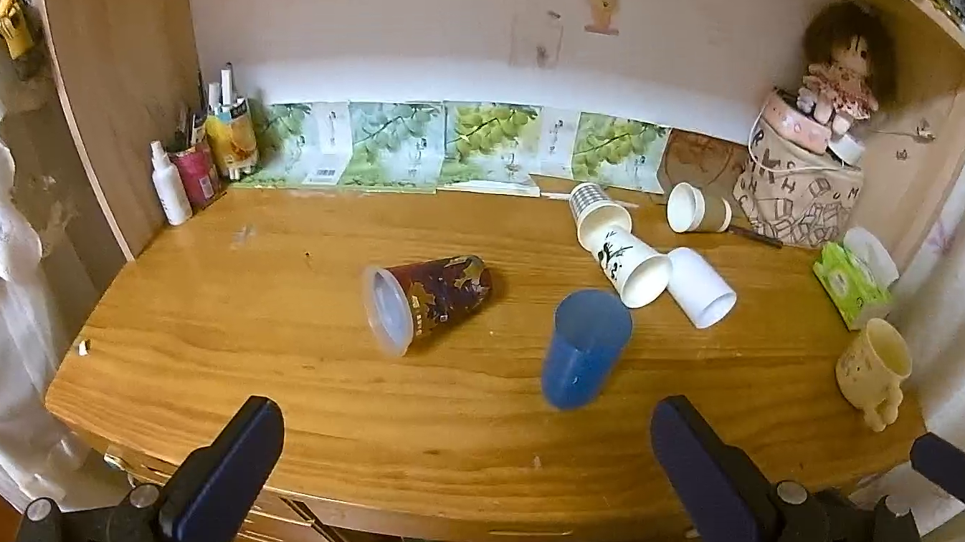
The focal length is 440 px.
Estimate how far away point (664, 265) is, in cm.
46.8
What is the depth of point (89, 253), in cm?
49.7
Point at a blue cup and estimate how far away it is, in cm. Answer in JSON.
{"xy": [590, 324], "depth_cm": 33.5}
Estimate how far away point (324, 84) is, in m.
0.627
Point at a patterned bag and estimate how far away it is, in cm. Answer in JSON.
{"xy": [797, 197], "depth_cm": 53.3}
